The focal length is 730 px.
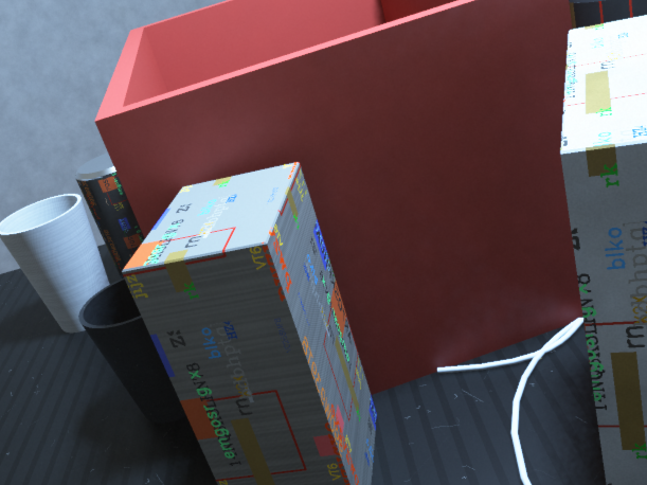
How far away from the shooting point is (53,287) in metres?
0.64

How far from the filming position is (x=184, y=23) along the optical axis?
710 millimetres

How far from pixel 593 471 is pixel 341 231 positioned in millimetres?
185

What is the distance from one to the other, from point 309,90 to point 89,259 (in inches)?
13.53

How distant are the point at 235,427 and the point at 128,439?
183 mm

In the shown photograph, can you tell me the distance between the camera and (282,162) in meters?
0.40

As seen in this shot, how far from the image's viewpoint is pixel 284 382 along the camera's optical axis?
13.13 inches

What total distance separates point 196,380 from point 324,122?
153mm

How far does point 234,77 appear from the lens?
0.38 meters

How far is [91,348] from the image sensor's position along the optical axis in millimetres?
632

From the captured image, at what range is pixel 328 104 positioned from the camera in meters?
0.39

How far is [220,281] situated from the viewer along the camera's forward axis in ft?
1.02

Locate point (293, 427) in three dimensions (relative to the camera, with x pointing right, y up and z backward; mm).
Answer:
(-14, -87, -345)

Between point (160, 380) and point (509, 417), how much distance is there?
0.23 metres

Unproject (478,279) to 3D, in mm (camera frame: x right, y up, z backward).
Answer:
(96, -23, -453)

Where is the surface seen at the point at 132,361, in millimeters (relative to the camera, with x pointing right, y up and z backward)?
(-124, -77, -475)

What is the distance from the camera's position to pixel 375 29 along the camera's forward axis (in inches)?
15.32
